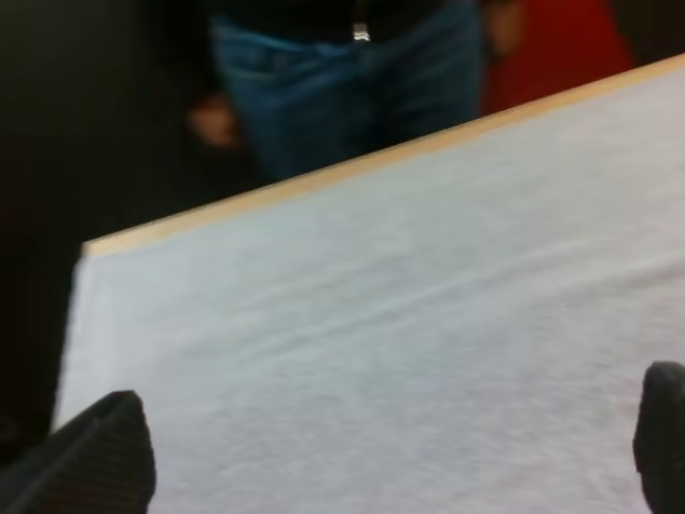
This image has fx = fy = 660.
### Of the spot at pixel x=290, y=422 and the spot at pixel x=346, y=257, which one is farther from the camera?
The spot at pixel x=346, y=257

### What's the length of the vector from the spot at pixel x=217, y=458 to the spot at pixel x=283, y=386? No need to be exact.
62 mm

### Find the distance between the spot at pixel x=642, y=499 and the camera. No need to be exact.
333 mm

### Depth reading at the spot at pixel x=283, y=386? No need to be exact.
447 mm

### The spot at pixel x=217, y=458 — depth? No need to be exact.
422 mm

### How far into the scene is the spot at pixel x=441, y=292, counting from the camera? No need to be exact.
467 mm

